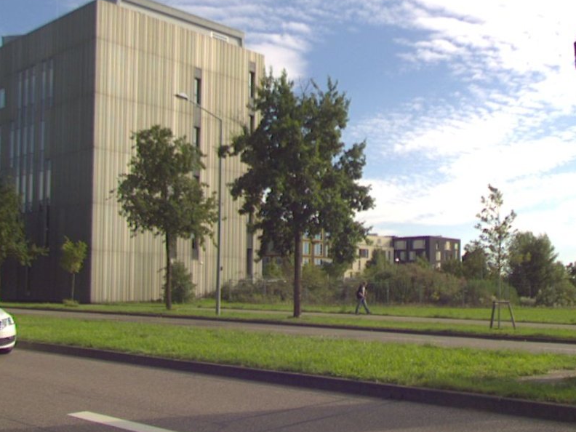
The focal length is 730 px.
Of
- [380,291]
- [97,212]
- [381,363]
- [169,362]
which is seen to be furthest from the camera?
[380,291]

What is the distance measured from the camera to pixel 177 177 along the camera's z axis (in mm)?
37442

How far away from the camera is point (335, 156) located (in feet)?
108

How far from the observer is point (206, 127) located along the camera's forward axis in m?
66.4

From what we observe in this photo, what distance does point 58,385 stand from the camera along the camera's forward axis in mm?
10224

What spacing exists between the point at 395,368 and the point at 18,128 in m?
64.1

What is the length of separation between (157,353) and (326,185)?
20.5m

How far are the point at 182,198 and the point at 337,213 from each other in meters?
13.5

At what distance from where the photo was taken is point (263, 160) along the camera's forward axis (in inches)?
1240

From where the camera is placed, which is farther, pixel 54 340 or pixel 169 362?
pixel 54 340

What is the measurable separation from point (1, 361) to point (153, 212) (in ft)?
78.4

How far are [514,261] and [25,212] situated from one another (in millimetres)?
51705

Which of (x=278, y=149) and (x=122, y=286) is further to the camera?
(x=122, y=286)

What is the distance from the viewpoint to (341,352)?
11.8m

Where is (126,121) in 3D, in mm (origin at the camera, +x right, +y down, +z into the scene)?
(-13023, -7360, 60583)

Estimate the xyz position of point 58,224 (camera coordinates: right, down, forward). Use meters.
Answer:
(-18.83, 0.74, 61.39)

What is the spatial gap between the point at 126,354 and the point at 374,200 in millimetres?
19860

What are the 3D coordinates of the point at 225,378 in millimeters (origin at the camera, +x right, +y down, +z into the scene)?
(-920, 2317, 10615)

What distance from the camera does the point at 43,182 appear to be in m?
63.8

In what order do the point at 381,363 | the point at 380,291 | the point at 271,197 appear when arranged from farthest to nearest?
the point at 380,291 → the point at 271,197 → the point at 381,363

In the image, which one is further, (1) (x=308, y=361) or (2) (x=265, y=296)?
(2) (x=265, y=296)

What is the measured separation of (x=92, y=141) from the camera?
192 feet

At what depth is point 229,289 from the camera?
213 feet
